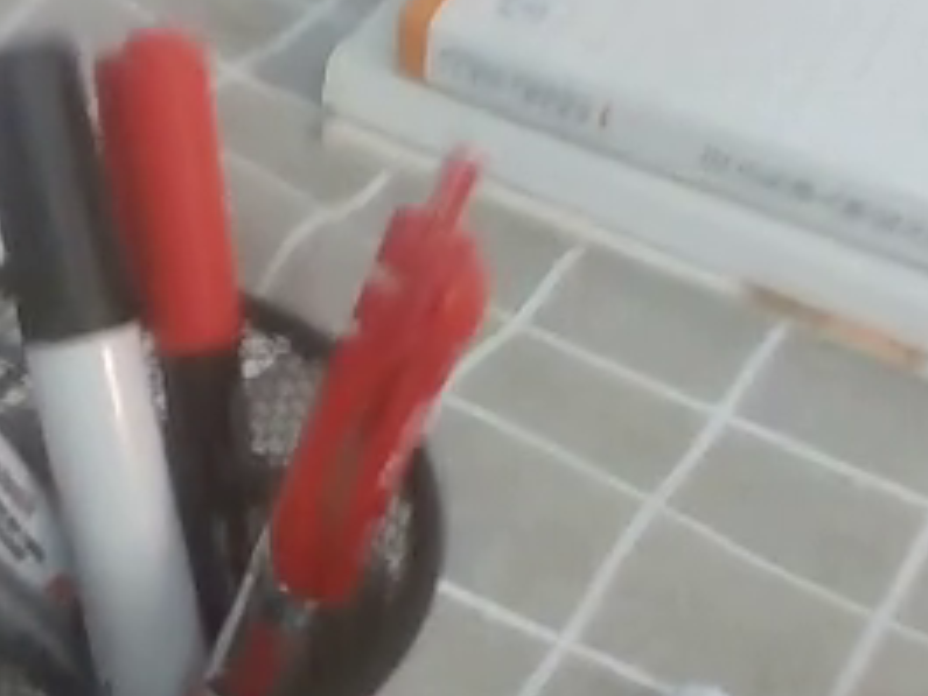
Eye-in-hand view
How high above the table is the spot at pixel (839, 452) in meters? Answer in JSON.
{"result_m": 0.000}
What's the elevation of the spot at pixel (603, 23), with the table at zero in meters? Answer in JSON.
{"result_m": 0.038}
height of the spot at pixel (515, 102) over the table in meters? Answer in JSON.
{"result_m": 0.025}
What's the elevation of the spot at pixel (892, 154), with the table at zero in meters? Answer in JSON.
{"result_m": 0.037}
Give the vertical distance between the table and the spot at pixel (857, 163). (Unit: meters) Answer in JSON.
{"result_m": 0.037}
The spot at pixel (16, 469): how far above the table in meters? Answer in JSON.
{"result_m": 0.084}
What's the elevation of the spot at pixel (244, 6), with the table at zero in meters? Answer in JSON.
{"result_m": 0.000}
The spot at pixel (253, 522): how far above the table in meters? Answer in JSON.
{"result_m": 0.080}
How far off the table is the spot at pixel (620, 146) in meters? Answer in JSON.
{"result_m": 0.024}
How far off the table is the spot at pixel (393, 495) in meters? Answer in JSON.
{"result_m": 0.097}
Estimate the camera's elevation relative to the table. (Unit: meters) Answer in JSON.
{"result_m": 0.287}
